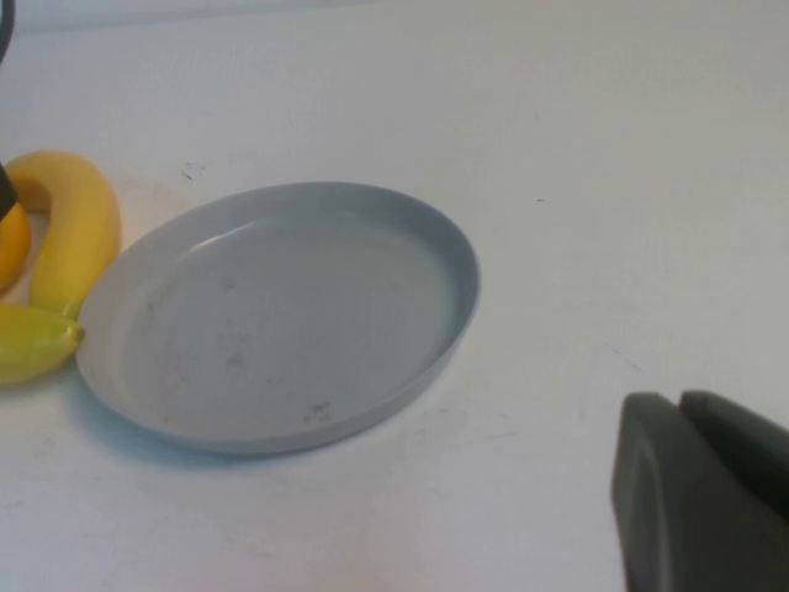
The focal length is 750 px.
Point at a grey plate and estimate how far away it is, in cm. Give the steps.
Position in the image: (285, 308)
Edges: (78, 360), (478, 280)
Apparent size = sqrt((478 - 78)^2 + (360 - 280)^2) = 408 px
Physical size ≈ 18.7 cm
Distance from the camera = focal length * physical size / apparent size = 750 * 18.7 / 408 = 34.4 cm
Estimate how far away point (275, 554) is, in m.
0.266
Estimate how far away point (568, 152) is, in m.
0.463
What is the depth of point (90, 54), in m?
0.683
